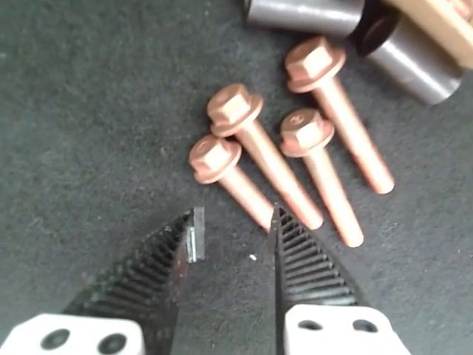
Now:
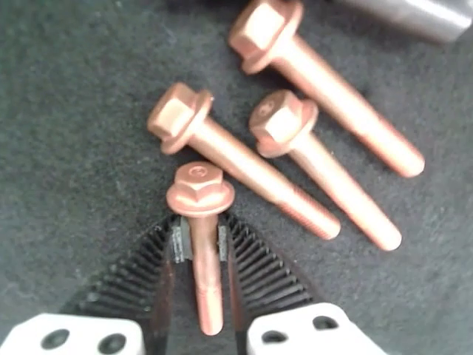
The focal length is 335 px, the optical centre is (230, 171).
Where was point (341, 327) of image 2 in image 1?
on the gripper
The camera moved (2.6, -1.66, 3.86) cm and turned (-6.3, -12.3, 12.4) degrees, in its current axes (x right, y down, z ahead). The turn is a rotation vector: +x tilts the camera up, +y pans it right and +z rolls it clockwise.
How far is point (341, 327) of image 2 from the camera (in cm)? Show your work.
Same point in image 1: it moves with the camera, so can't triangulate
Depth ≈ 7.5 cm
